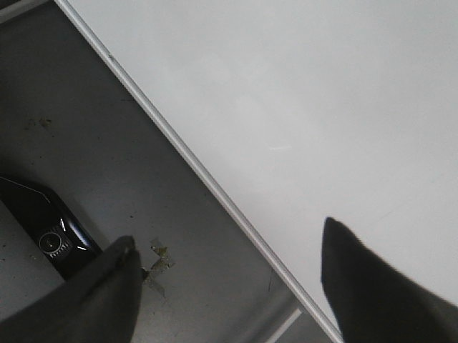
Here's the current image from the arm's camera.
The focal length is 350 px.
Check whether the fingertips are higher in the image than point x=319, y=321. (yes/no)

Yes

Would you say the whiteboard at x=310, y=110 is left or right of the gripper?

Right

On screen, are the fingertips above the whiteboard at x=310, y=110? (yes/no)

No

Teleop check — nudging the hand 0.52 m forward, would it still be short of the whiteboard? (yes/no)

No

